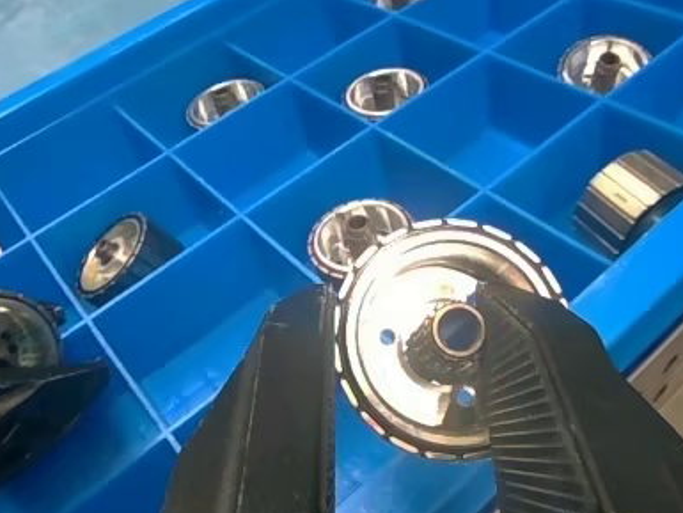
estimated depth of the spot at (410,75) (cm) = 28.2
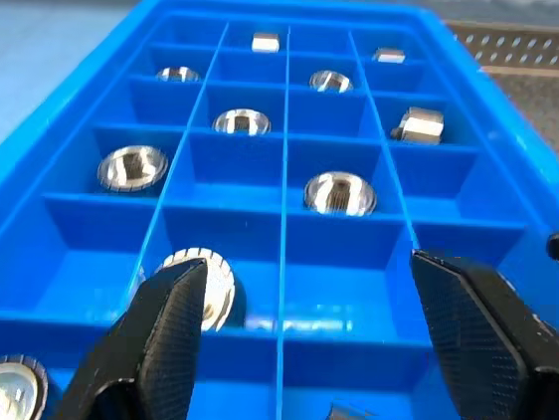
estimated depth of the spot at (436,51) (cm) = 27.3
